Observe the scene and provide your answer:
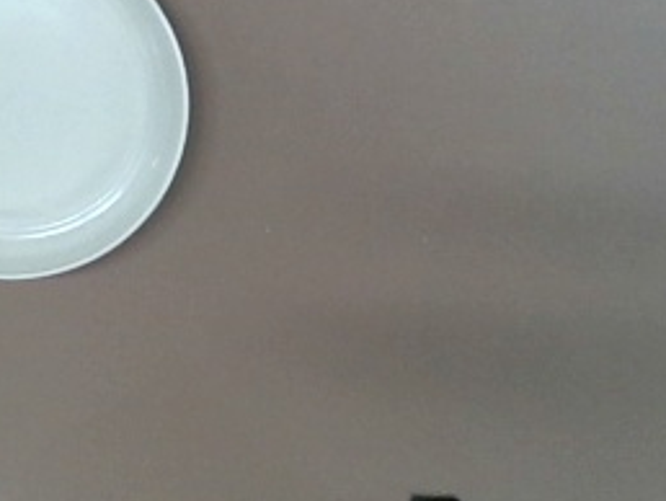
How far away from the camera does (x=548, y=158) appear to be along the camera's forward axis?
60.0cm

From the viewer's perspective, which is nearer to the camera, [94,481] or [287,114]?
[287,114]

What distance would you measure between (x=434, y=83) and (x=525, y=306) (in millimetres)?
148

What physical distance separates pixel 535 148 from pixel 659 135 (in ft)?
0.24

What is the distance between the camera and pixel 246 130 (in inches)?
22.32

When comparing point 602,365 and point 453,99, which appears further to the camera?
point 602,365

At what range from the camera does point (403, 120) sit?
580 mm

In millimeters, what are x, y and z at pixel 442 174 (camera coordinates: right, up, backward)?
(62, 45, -593)

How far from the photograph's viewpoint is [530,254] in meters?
0.62

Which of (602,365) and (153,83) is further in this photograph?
(602,365)

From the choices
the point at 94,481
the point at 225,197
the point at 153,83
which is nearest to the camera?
the point at 153,83

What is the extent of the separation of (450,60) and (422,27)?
0.084 feet

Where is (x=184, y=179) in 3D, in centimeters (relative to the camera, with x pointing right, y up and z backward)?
(-8.6, 4.1, -56.9)

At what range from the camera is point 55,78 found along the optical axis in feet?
1.75

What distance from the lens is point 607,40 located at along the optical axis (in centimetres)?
58.4

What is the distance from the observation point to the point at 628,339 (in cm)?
64.4

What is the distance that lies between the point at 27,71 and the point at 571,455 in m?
0.41

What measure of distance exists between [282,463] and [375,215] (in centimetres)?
16.7

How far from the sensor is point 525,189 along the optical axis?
1.982 feet

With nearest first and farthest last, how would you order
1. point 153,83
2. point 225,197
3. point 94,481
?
1. point 153,83
2. point 225,197
3. point 94,481

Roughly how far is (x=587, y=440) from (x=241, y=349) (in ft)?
0.74

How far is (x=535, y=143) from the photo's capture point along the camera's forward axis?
596 millimetres

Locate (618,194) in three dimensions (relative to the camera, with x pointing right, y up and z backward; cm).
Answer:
(16.5, 3.4, -61.4)
